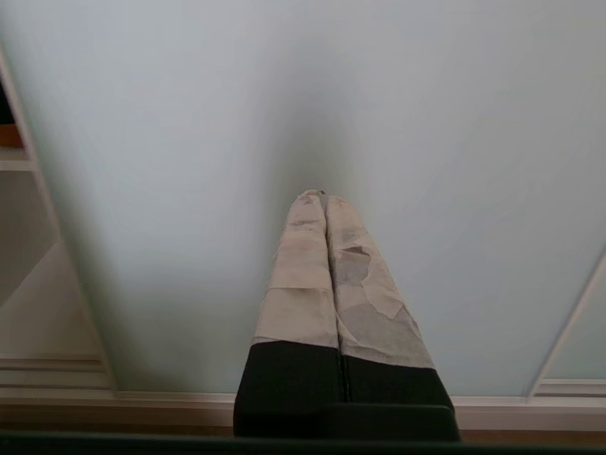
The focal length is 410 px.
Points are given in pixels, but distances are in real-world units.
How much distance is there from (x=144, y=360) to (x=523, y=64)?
2.711 feet

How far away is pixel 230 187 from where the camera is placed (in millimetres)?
619

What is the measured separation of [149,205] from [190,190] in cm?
7.2

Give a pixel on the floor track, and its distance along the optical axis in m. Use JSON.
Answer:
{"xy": [180, 396], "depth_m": 0.837}

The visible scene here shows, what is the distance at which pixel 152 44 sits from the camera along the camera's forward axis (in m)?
0.505

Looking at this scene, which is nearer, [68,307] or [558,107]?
[558,107]

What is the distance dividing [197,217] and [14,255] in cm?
65.4

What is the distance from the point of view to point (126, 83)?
0.527 meters

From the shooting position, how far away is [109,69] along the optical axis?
516mm

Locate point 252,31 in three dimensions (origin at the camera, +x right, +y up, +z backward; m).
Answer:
(-0.064, 0.244, -0.505)

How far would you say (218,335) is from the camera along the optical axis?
0.788 metres

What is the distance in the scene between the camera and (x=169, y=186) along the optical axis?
2.005ft

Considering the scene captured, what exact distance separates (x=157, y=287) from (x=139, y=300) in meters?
0.046

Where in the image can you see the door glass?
[320,95]

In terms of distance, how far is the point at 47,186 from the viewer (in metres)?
0.594

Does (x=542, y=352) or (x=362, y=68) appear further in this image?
(x=542, y=352)

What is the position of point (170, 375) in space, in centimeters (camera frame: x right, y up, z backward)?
(-28.0, -31.0, -84.2)

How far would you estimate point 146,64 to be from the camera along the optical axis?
0.517m
